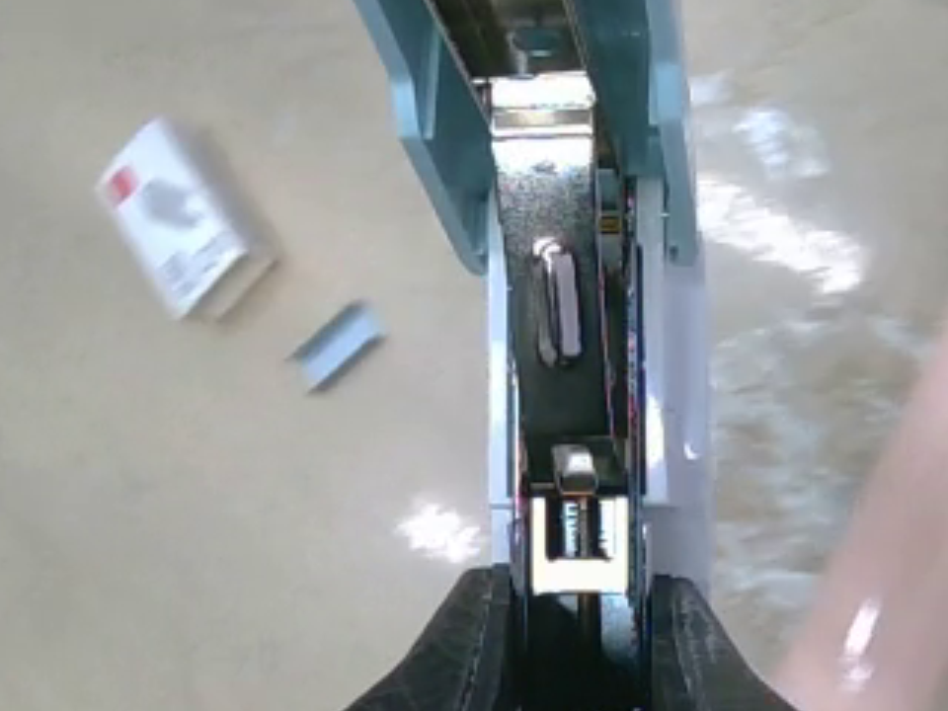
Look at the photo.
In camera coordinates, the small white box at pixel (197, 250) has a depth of 13 inches.
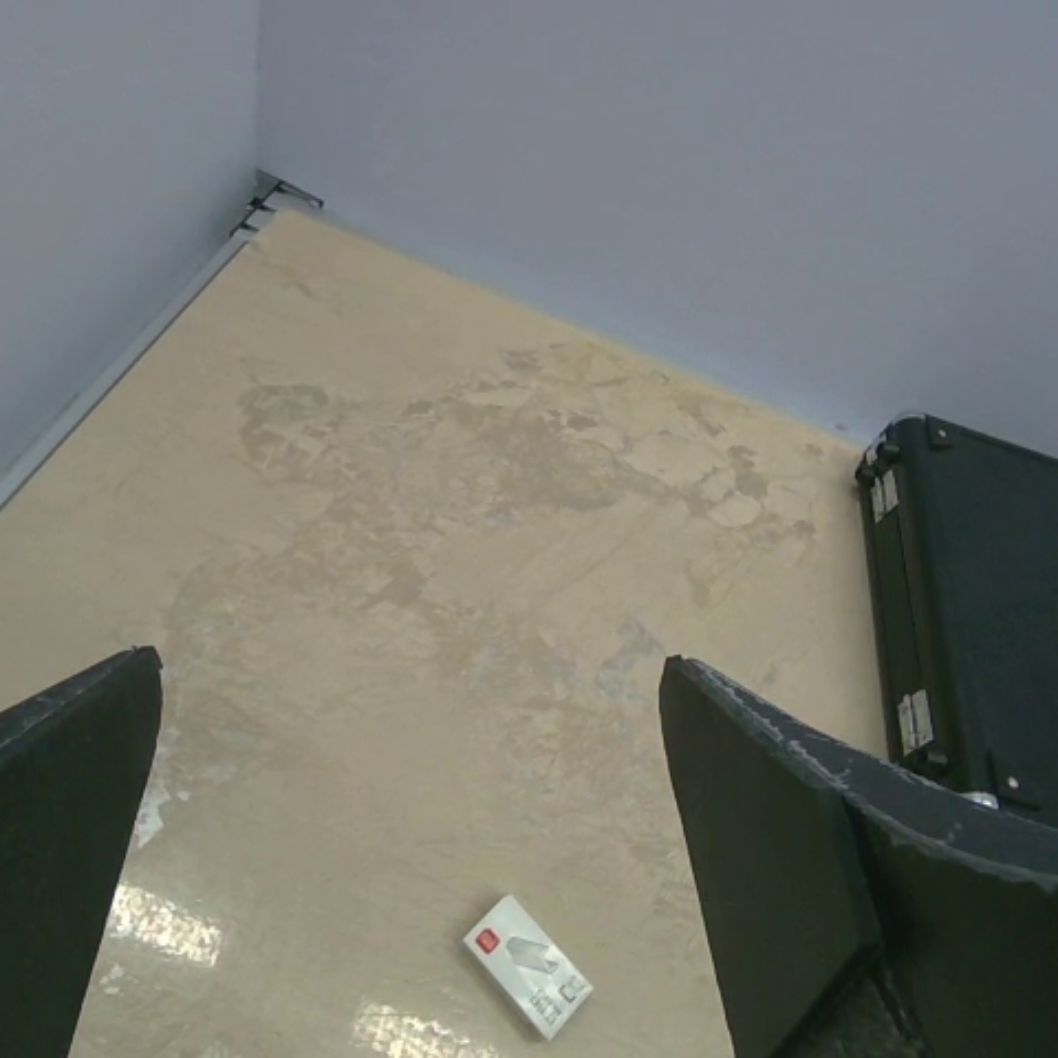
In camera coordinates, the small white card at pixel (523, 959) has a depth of 15 inches.
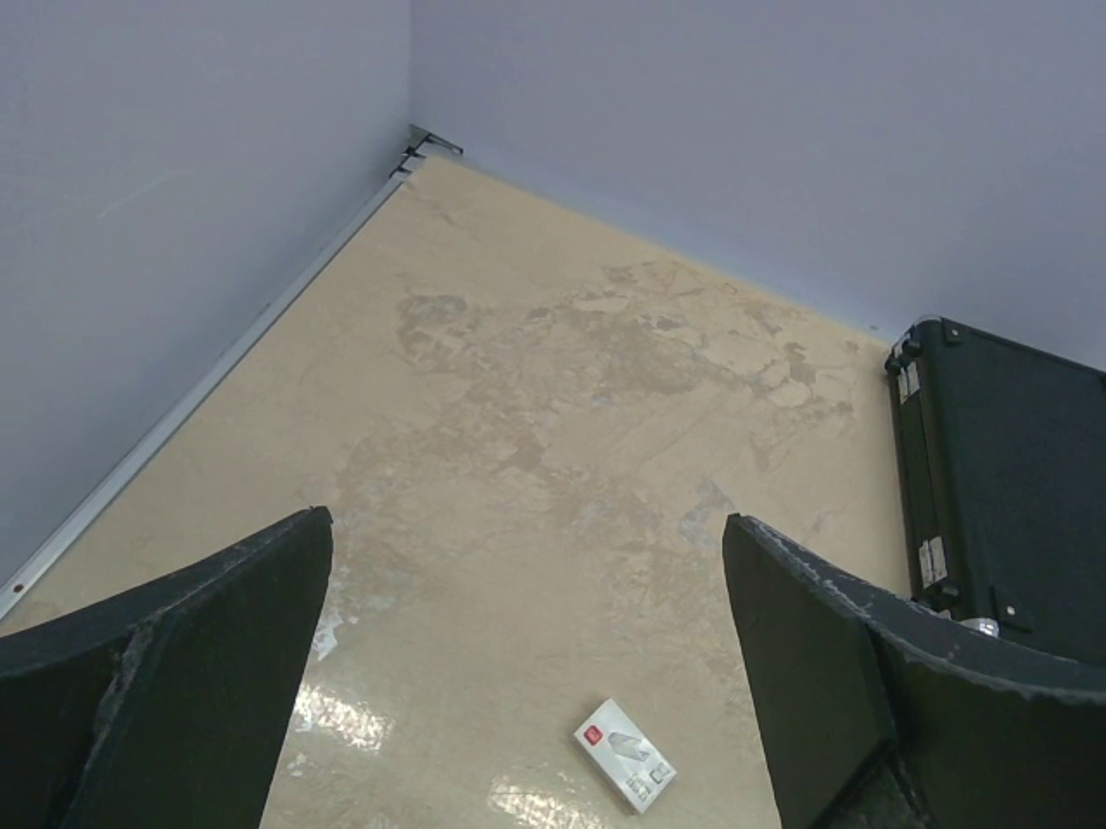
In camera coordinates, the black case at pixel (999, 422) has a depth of 20 inches.
